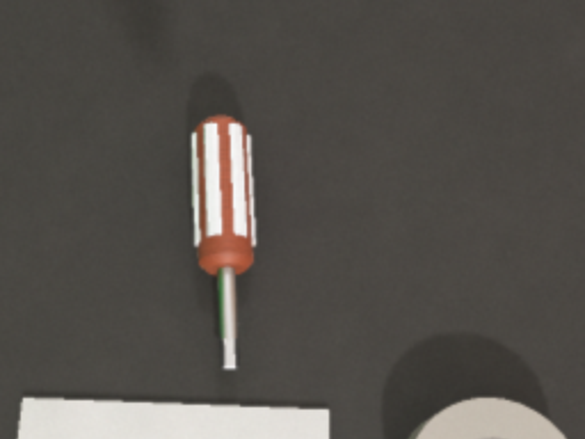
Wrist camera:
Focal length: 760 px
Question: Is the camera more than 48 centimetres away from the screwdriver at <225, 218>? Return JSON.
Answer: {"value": false}

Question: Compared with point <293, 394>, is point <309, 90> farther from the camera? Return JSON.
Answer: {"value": true}

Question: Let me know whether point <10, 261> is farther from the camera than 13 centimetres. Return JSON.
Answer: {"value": true}

